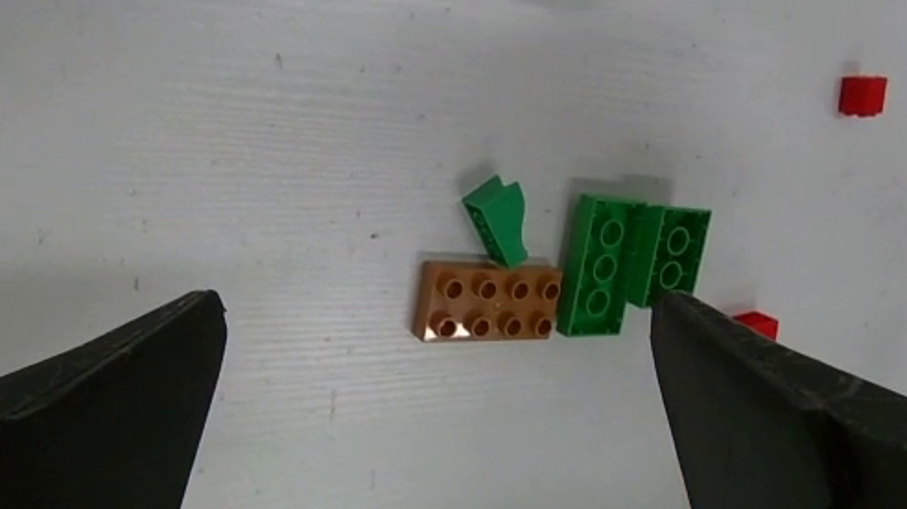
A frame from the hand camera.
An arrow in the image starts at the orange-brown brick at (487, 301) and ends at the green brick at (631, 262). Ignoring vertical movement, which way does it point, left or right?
right

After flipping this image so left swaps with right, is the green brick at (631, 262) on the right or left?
left

